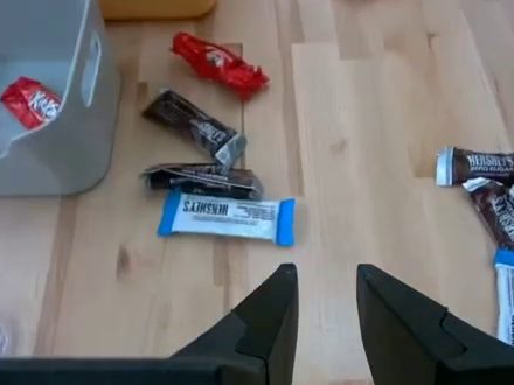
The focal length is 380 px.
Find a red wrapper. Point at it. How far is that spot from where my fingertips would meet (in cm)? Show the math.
Where the fingertips would meet: pixel (329, 279), depth ≈ 11.0 cm
Red wrapper: pixel (219, 65), depth ≈ 29.7 cm
Ahead = object depth − fingertip depth = 29.7 − 11.0 = 18.7 cm
Right of the fingertips ≈ -6.9 cm
Down from the fingertips ≈ -13.5 cm
Total distance = √(ahead² + right² + down²) = √(18.7² + (-6.9)² + (-13.5)²) = 24.1 cm
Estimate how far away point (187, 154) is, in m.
0.291
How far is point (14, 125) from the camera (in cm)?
28.5
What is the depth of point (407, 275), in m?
0.264
